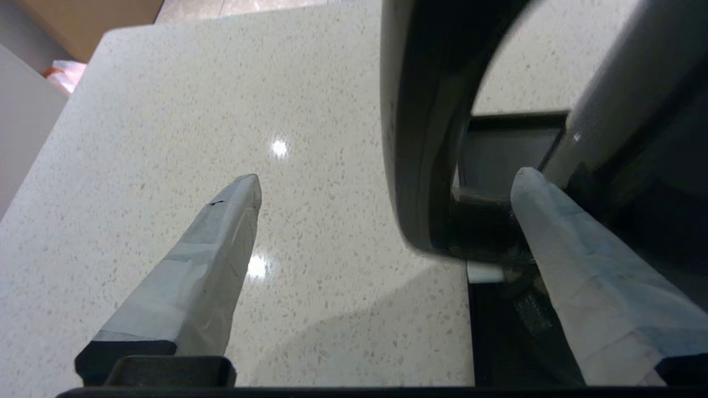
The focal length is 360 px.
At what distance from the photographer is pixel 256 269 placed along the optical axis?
0.279 m

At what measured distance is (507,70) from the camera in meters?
0.322

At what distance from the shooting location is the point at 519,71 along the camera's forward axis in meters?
0.320

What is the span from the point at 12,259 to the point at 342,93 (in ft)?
1.125

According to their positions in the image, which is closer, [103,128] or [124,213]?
[124,213]

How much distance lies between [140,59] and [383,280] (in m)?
0.401

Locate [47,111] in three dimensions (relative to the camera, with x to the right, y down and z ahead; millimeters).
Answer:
(-1165, -356, 1339)

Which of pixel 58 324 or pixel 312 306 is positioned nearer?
pixel 312 306

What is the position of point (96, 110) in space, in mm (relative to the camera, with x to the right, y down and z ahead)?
(-293, -107, 400)

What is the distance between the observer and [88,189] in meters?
0.349

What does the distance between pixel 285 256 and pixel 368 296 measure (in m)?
0.072

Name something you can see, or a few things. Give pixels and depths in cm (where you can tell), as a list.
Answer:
- handle [420,138]
- counter [166,110]: 38.0 cm

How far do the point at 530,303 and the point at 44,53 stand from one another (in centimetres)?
196.9

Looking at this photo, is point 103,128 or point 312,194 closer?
point 312,194

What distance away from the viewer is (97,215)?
1.088ft

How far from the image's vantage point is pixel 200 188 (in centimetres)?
32.5

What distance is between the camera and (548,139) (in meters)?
0.274

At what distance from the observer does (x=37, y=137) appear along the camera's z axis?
1.296 metres
